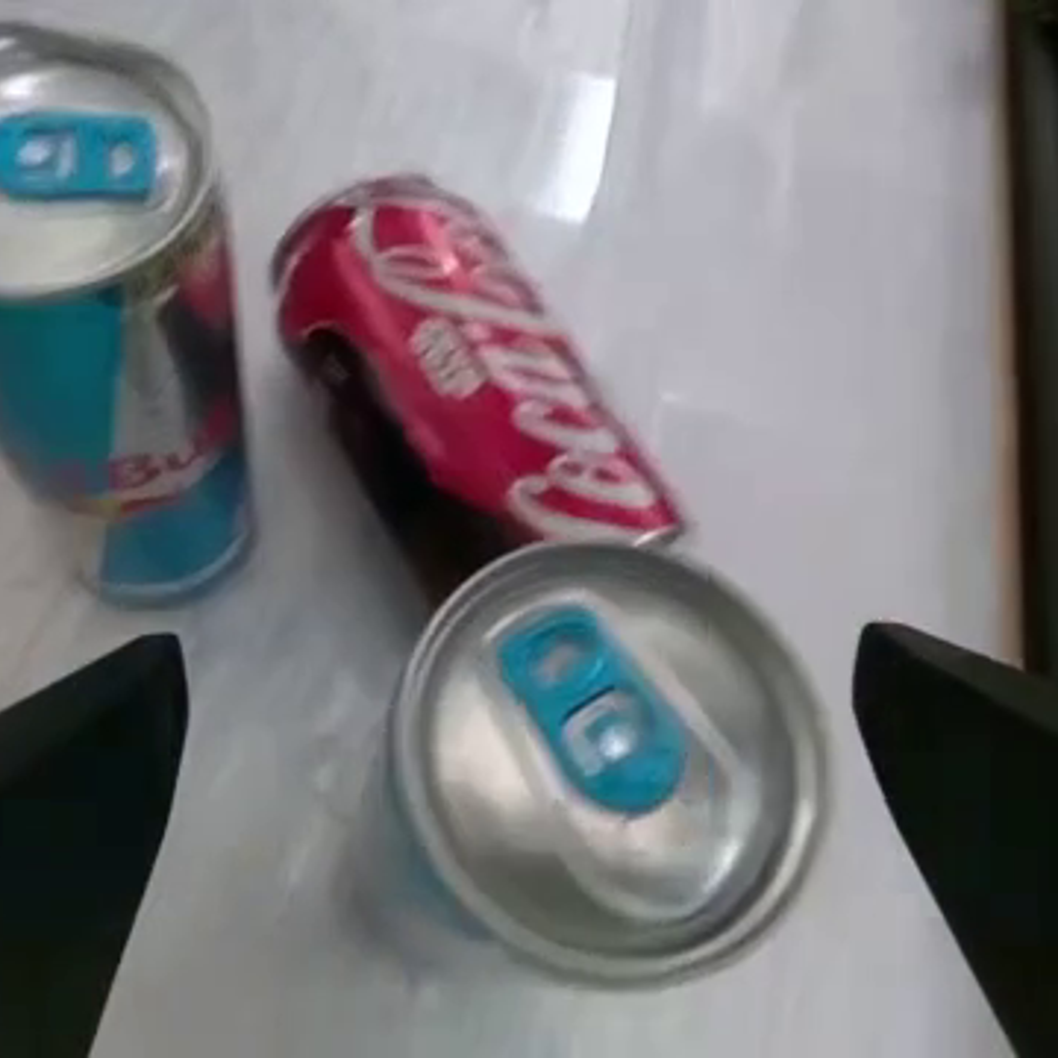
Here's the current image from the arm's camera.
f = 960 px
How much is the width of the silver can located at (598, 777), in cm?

Approx. 5.2 cm

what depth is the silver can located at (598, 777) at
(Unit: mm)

Approx. 108 mm

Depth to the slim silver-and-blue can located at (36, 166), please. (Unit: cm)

Approx. 13.5 cm

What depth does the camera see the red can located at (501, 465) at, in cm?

Approx. 20.4 cm

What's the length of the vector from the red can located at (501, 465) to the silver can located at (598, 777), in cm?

Approx. 10.4 cm

